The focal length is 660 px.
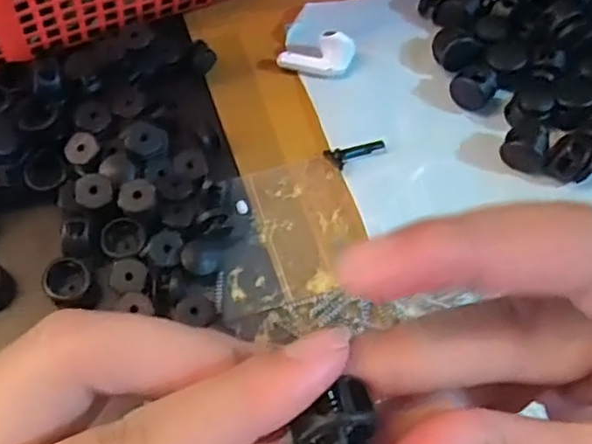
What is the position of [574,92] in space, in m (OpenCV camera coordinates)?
(0.114, -0.053, 0.278)

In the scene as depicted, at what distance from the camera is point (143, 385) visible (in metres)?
0.130

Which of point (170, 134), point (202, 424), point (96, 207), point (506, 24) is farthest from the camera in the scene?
point (506, 24)

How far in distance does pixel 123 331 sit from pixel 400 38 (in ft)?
0.705

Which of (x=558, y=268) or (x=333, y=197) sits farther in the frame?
(x=333, y=197)

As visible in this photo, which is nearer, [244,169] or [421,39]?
[244,169]

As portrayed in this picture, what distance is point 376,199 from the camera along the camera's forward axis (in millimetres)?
260

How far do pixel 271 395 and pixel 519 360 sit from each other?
0.052m

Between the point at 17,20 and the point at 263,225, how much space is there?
0.396 ft

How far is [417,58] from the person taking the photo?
29.7 cm

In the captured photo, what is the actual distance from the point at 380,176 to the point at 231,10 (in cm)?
10.7

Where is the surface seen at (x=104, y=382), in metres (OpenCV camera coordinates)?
(-0.037, 0.031, 0.127)

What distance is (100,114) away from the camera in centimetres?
24.9

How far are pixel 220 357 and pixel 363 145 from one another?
149 millimetres

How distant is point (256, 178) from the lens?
264 millimetres

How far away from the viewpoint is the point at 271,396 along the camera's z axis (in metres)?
0.122

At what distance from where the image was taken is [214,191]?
24.5 cm

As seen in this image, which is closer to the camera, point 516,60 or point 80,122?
point 80,122

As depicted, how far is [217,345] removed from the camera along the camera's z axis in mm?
137

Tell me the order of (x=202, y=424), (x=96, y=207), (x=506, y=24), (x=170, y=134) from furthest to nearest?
(x=506, y=24) > (x=170, y=134) > (x=96, y=207) > (x=202, y=424)

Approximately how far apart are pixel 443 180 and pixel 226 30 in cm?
11.8

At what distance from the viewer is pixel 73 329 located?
0.418 ft

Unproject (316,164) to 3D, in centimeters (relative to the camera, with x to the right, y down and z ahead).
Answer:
(0.8, -2.3, 26.8)
